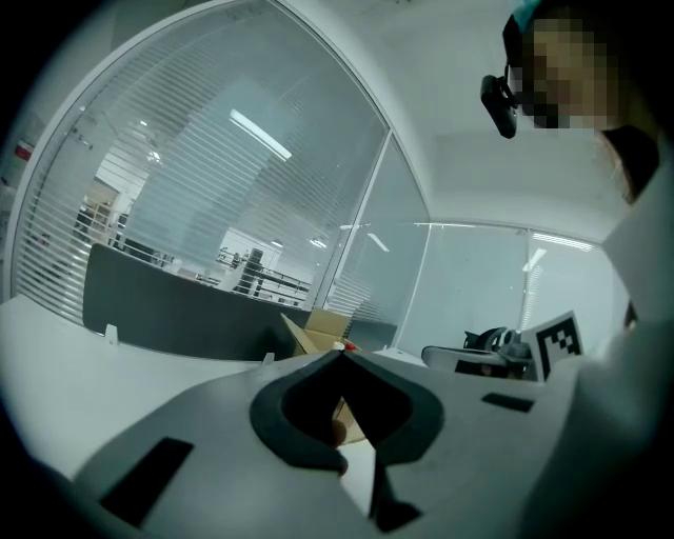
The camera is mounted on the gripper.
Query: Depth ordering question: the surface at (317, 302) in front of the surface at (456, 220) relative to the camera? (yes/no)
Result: Yes.
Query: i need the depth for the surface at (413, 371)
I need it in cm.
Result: I'd say 7.1 cm.
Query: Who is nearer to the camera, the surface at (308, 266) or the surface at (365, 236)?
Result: The surface at (308, 266), by the look of it.
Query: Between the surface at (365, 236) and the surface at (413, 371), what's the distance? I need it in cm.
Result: Roughly 90.0 cm.
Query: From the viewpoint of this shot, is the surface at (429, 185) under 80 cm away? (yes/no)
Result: No.
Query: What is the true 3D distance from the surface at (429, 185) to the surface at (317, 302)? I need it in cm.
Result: About 181.3 cm apart.
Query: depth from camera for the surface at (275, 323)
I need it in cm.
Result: About 56.2 cm from the camera.
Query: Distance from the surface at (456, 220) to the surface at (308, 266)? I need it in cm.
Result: 187.6 cm
